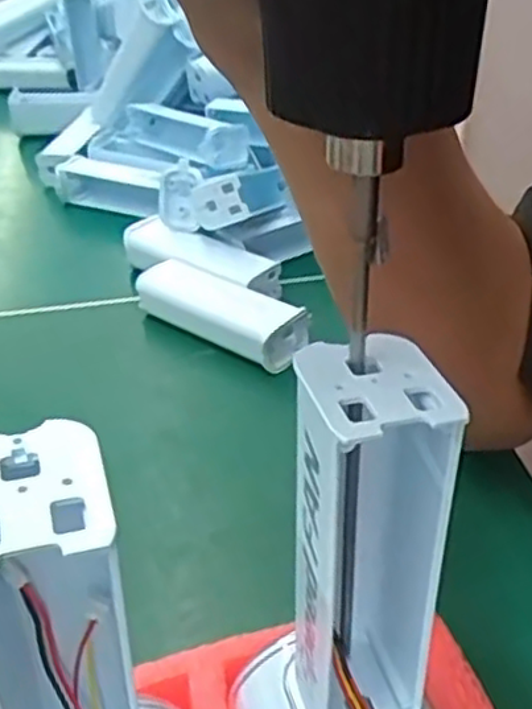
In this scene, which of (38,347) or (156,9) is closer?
(38,347)

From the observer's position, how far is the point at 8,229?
0.622 m

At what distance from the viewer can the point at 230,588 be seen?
32.1 cm

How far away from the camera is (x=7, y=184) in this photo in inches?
26.53

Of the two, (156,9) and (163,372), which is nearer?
(163,372)

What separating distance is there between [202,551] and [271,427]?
0.272 ft

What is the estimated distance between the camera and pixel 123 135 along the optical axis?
65.8cm

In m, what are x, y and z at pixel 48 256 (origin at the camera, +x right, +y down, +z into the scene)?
(-0.155, -0.069, 0.601)

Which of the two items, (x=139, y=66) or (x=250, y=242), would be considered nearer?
(x=250, y=242)

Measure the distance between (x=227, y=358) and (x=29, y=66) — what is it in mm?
568

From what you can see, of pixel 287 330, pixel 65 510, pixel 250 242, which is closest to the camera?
pixel 65 510

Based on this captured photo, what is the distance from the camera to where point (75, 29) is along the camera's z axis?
2.602ft

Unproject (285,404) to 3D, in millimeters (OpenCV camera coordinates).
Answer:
(10, 26, 414)

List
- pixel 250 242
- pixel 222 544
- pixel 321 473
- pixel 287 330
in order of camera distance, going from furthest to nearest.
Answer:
1. pixel 250 242
2. pixel 287 330
3. pixel 222 544
4. pixel 321 473

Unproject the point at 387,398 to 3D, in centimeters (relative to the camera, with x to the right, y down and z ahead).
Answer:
(2.2, 0.8, 15.0)

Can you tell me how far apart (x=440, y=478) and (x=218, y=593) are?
0.186 meters

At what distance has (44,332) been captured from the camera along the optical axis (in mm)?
496

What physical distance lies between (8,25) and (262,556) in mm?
752

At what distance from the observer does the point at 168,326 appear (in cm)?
48.1

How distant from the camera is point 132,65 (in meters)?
0.652

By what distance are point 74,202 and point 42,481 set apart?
1.703ft

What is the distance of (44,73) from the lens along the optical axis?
866mm

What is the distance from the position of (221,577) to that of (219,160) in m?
0.335
